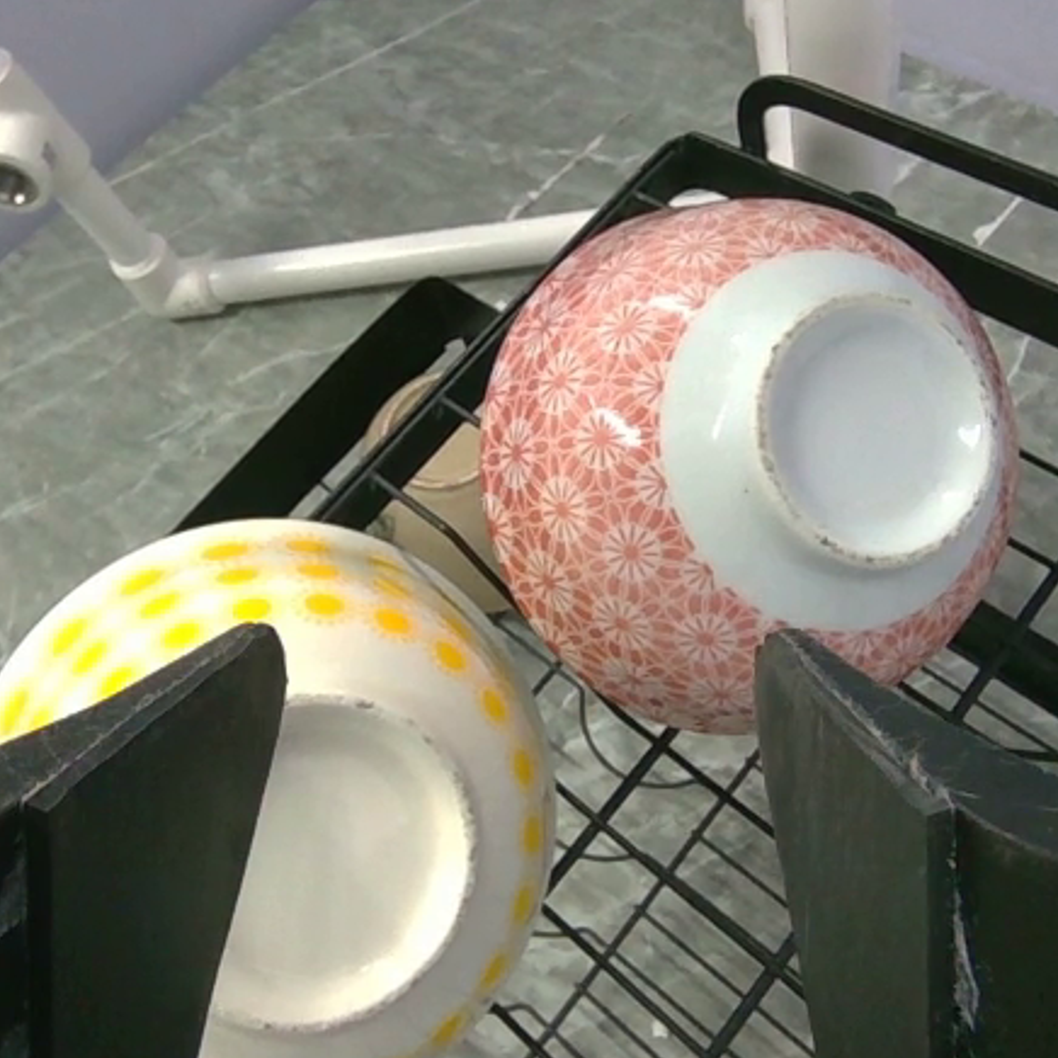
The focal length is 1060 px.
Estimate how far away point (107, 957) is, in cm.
9.3
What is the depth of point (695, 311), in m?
0.19
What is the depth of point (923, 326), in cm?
18.2
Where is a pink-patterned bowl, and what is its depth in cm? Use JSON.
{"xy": [748, 435], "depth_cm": 17.4}
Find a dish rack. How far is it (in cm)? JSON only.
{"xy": [600, 1032], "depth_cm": 39.8}
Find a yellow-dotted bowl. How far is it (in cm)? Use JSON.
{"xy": [391, 891], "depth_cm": 17.3}
